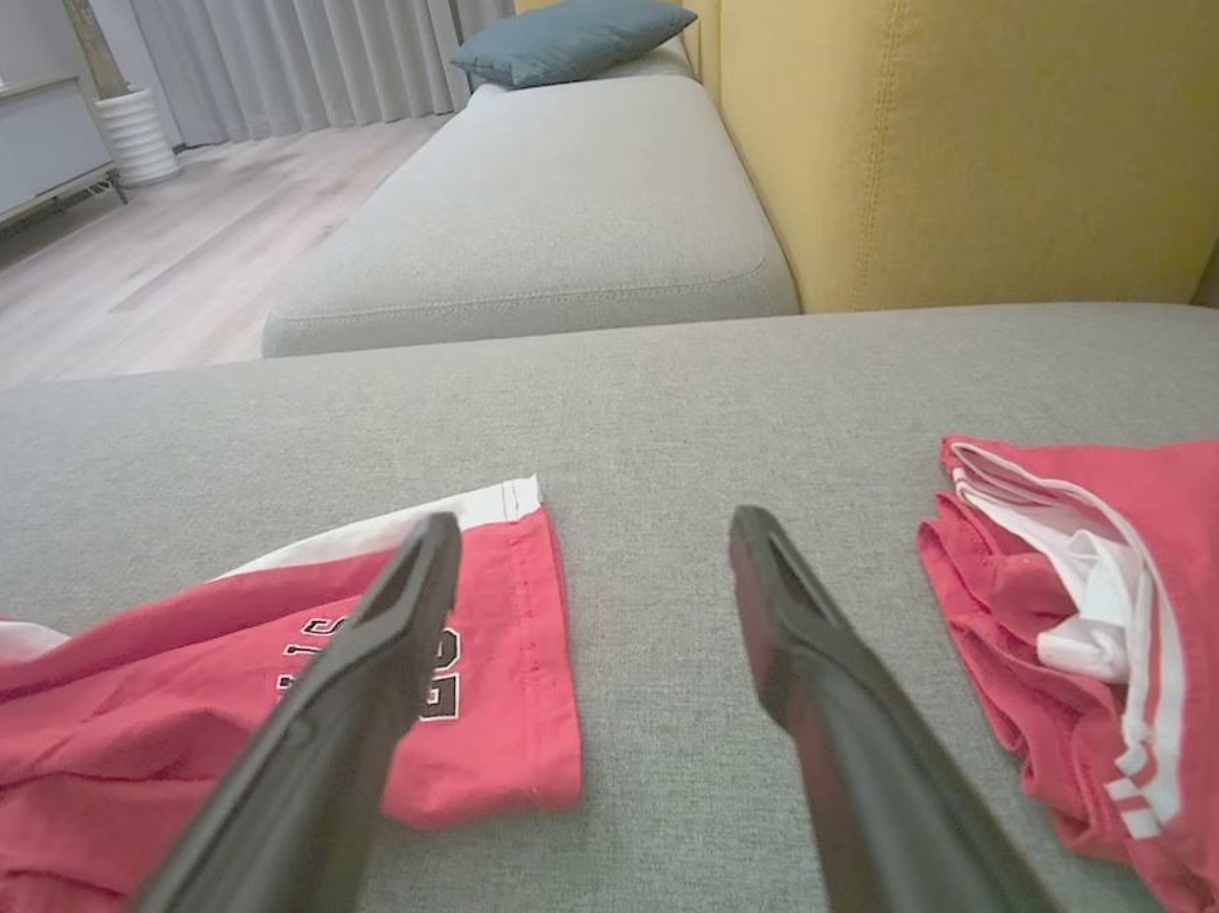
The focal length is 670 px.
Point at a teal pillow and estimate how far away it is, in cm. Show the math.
Pixel: (563, 41)
Edge pixels: (469, 72), (676, 6)
Size in pixels = sqrt((676 - 469)^2 + (72 - 6)^2) = 217 px
Real size: about 52.0 cm
Distance from the camera = focal length * real size / size in pixels = 670 * 52.0 / 217 = 160.6 cm
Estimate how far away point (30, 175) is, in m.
2.327
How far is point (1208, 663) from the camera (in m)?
0.186
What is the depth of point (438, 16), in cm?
322.9
